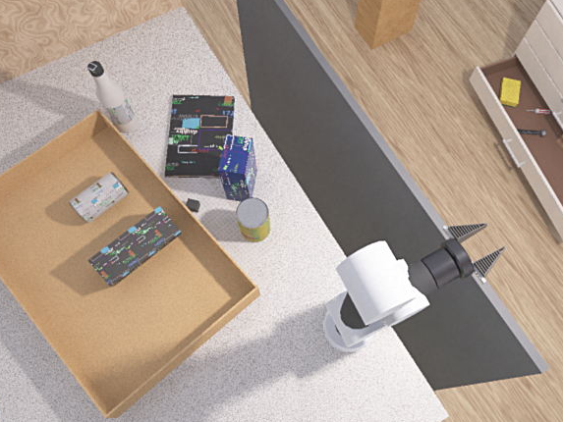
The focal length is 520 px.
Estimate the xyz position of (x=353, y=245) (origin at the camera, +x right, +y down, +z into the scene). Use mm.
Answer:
(252, 123, 1792)

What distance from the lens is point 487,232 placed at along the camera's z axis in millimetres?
2010

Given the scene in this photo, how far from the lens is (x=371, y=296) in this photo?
73.7cm

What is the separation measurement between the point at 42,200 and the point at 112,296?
307 millimetres

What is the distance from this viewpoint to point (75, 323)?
1187 millimetres

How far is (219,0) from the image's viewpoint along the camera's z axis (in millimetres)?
2455

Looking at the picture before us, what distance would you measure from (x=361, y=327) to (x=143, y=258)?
511 millimetres

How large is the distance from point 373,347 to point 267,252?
33.4cm

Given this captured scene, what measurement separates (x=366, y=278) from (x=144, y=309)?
63.9cm

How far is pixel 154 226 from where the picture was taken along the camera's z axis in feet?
3.883

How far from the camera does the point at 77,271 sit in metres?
1.232

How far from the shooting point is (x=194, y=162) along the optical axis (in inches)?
52.03

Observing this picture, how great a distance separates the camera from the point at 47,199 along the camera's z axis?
1301mm

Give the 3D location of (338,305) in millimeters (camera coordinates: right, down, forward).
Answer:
(114, 189, 1017)

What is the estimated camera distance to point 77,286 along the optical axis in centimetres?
121.9

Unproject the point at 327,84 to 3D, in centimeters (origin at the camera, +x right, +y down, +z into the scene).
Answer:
(11.5, -31.0, 128.2)
